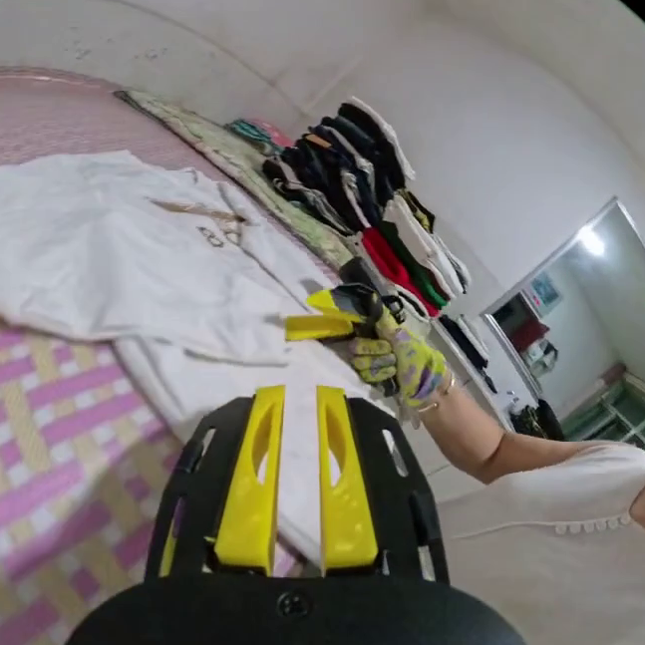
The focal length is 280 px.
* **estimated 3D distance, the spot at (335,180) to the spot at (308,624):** 1185mm
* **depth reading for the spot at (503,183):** 1745mm
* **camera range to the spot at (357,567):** 49mm
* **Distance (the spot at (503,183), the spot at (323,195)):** 1597mm
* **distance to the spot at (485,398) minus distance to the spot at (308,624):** 1511mm
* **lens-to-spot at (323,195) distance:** 1053mm
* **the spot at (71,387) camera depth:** 143mm
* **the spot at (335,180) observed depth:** 1047mm
